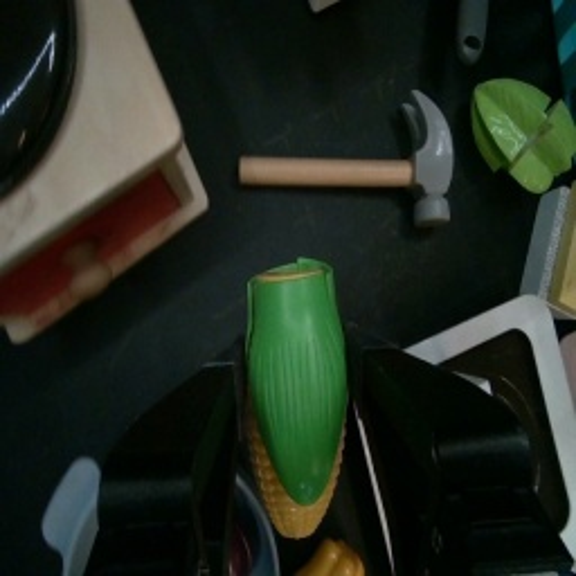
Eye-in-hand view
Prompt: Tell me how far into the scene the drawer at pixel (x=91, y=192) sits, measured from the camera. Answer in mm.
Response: 161 mm.

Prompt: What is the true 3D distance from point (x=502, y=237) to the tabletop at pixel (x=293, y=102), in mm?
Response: 184 mm.

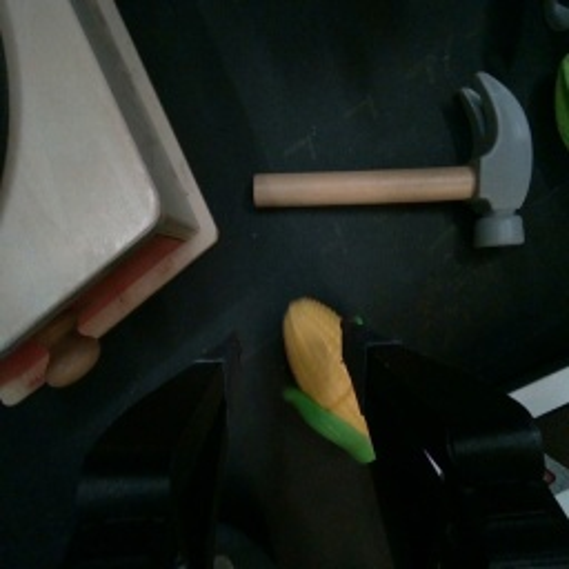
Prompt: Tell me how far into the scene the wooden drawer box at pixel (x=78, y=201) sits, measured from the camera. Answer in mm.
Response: 117 mm.

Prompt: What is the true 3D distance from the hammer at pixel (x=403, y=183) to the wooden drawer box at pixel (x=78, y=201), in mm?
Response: 160 mm.

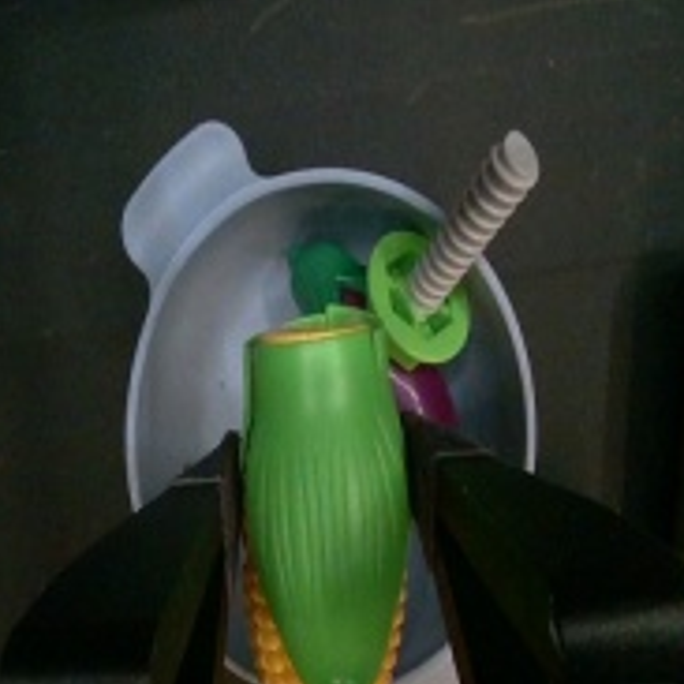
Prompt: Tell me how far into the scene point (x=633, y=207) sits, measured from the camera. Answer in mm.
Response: 224 mm.

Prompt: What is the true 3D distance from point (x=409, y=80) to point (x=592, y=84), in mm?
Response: 68 mm.

